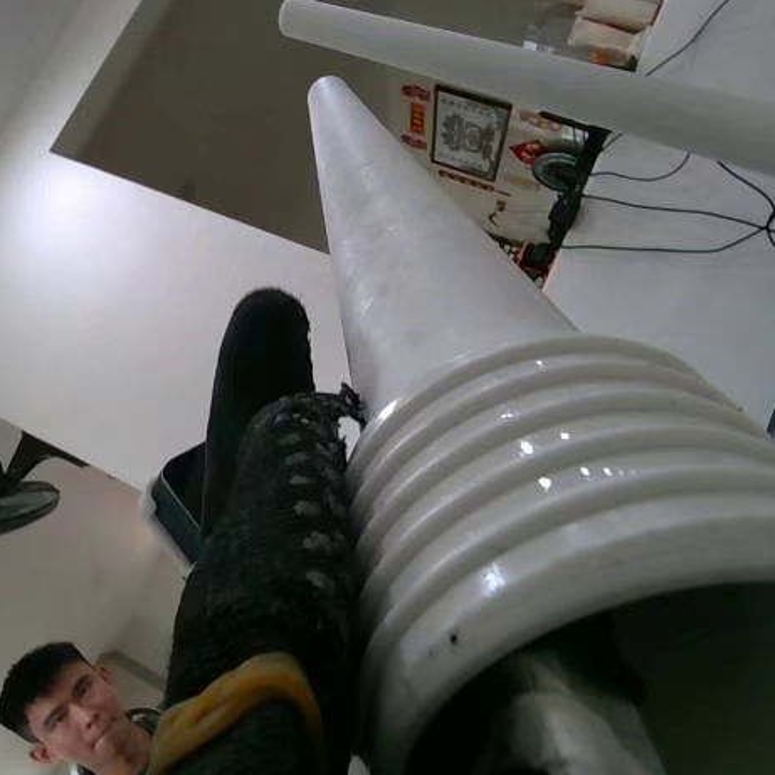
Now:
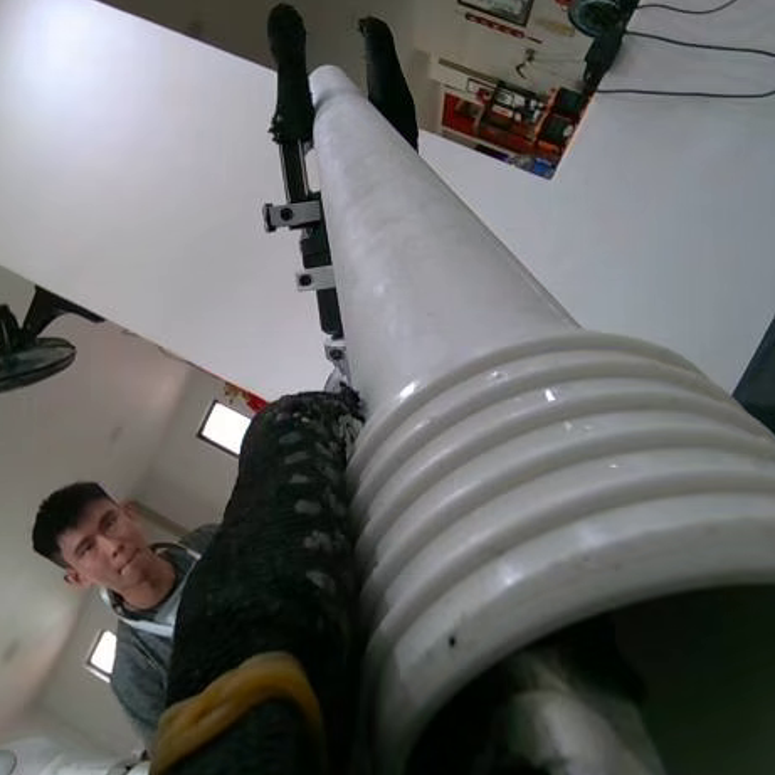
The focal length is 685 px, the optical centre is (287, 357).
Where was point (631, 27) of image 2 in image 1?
[587, 191]
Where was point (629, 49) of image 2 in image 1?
[587, 211]
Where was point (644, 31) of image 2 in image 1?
[600, 194]
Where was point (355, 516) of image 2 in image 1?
on the gripper
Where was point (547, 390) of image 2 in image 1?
moved
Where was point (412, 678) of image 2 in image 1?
on the gripper
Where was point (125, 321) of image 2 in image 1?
[106, 468]
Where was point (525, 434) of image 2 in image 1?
moved
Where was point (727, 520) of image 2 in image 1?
on the gripper
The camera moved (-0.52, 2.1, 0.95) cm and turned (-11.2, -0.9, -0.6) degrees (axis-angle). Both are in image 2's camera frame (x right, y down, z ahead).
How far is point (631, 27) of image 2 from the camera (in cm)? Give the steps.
In image 1: (587, 191)
Lens distortion: small
Without the rotation = (587, 191) rotated by (11.2, 0.9, 0.6) degrees = (624, 42)
Shift in y = 42 − 27 = 15 px
Pixels from centre = 42 − 357 = -315 px
Depth = (focal length × move down − pixels from centre × move ahead) ÷ shift = (685 × 2.1 − (-315) × 0.95) ÷ 15 = (1438.5 − (-299.25)) ÷ 15 = 1737.75 ÷ 15 = 115.8 cm
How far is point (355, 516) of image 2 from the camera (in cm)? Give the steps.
In image 1: it moves with the camera, so can't triangulate
Depth ≈ 7.3 cm
